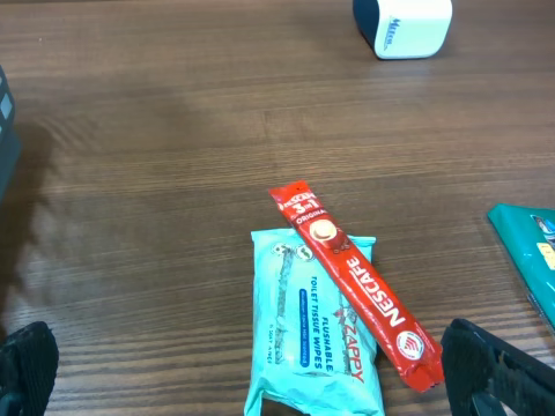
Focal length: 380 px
Shift the hand to face the red stick packet near (413, 350): how much over and up or down? Round it. Answer in a sentence.
The end effector points straight at the red stick packet near (413, 350) after shifting 9 cm to the right and 8 cm down.
To point the jaws dead-on at the mint wipes packet near (315, 374), how much should they move horizontally and vertically in the gripper's own frame? Round it. Answer in a sentence.
The horizontal and vertical correction to target the mint wipes packet near (315, 374) is 3 cm to the right and 9 cm down.
What's the along-axis gap between the gripper tips and the mint wipes packet near (315, 374)? Round it. Answer in a sentence.
In the pointing direction, the distance still to close between the jaws and the mint wipes packet near (315, 374) is 6 cm.
How far must the end effector move forward until its tips are level with the red stick packet near (413, 350)? Round it. Answer in a sentence.
The forward offset of the red stick packet near (413, 350) from the gripper's fingertips along the gripper's axis is 7 cm.
